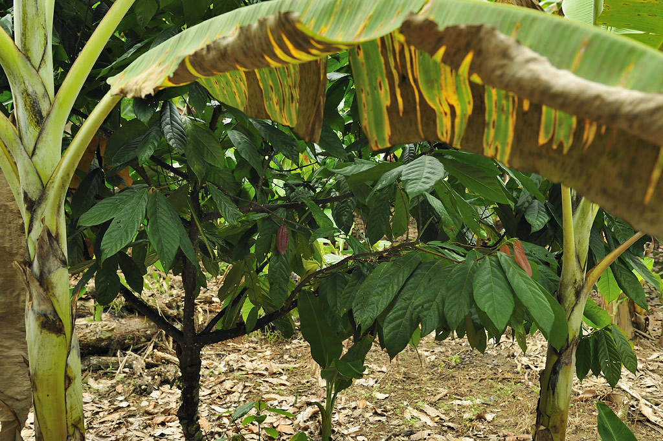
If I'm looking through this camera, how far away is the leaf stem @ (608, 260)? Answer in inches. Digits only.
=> 92.9
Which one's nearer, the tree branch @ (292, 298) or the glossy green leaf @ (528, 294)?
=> glossy green leaf
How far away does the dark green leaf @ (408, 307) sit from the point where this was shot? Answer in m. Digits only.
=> 1.976
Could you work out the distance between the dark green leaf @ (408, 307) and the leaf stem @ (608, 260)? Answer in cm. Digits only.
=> 90.8
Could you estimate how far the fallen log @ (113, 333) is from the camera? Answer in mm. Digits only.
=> 4778
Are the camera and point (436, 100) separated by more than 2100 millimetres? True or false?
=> False.
